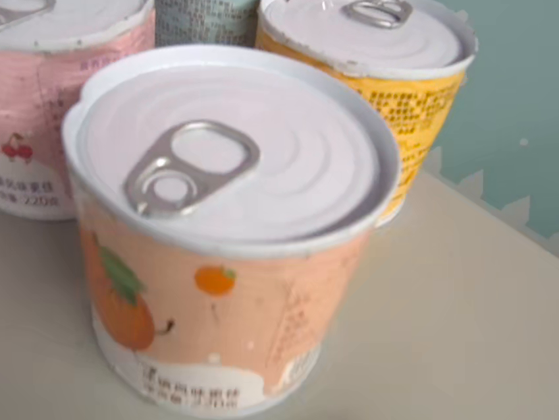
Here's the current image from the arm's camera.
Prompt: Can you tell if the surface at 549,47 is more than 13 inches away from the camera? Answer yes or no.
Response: yes

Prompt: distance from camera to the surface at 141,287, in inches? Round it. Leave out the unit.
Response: 3

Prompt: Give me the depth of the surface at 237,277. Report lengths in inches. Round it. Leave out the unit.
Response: 3

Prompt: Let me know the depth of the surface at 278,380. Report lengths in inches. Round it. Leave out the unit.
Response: 4

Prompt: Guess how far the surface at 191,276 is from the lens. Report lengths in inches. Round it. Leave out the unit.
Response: 3

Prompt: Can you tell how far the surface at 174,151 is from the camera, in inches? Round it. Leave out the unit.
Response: 4

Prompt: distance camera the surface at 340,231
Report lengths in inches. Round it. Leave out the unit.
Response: 3

